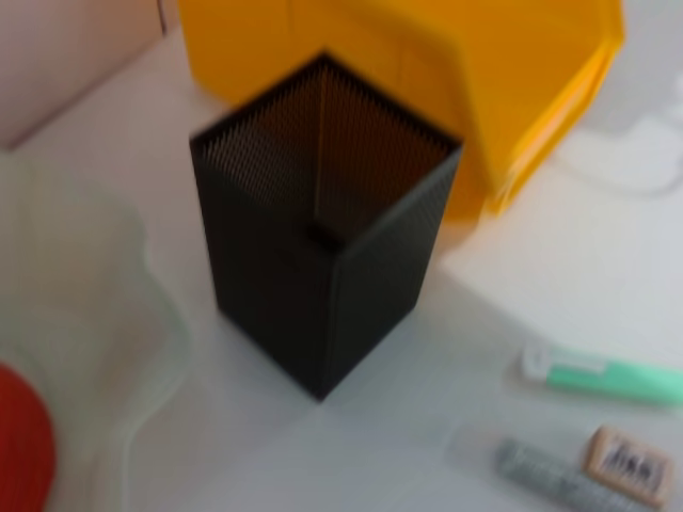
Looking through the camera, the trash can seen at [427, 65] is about 26.9 centimetres away.
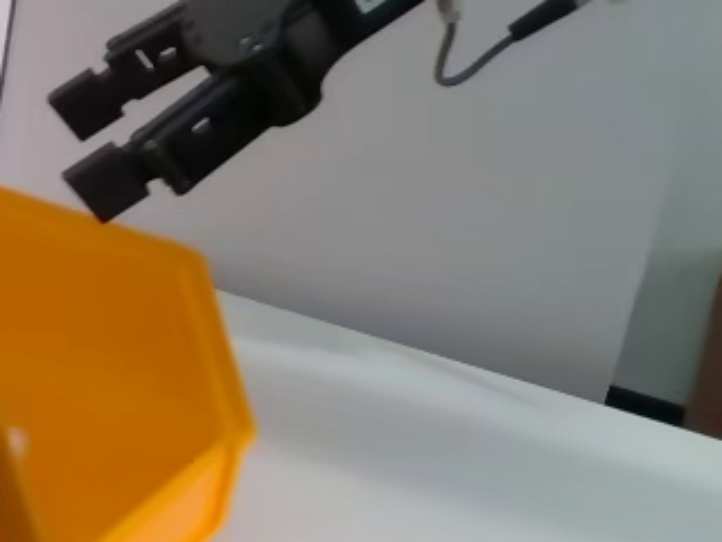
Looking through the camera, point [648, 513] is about 66.4 centimetres away.
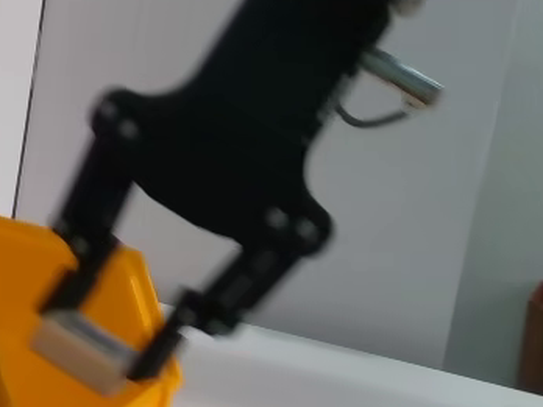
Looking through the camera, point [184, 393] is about 63.5 centimetres away.
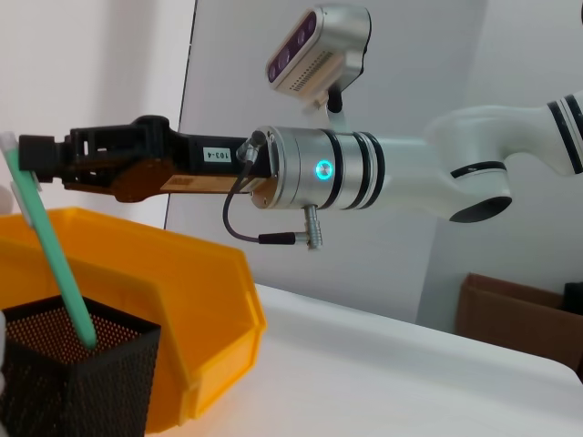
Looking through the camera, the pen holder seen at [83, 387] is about 27.2 centimetres away.
